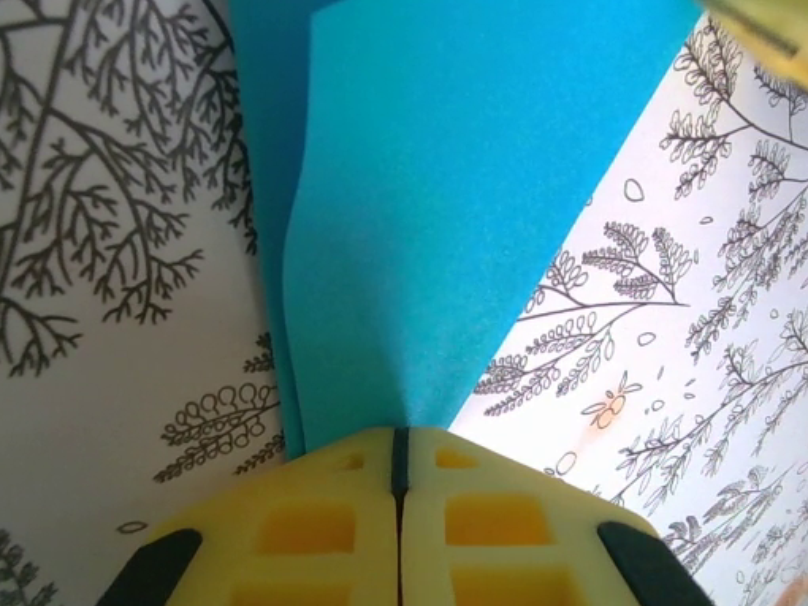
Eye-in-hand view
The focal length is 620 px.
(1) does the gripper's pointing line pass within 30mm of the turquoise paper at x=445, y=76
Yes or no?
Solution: No.
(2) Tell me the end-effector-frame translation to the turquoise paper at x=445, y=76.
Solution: Right by 6mm, up by 56mm and forward by 8mm.
